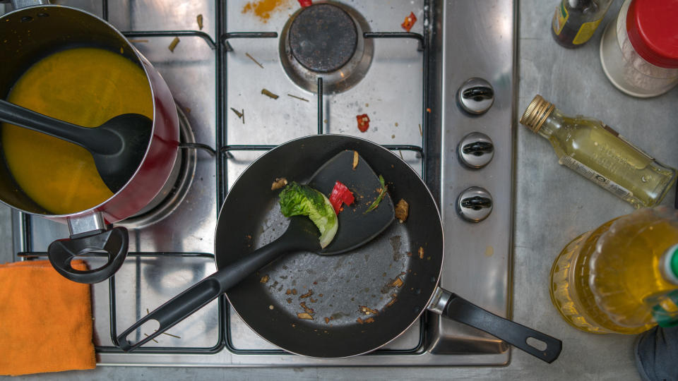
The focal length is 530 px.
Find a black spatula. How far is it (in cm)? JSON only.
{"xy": [288, 242], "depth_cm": 58.5}
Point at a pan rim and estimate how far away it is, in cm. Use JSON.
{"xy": [438, 216], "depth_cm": 56.6}
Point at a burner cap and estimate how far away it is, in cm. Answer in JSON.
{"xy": [323, 37], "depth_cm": 58.2}
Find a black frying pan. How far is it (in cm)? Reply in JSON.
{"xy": [347, 279], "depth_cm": 61.9}
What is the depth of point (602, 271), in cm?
53.6
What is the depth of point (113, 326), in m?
0.607
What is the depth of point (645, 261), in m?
0.512
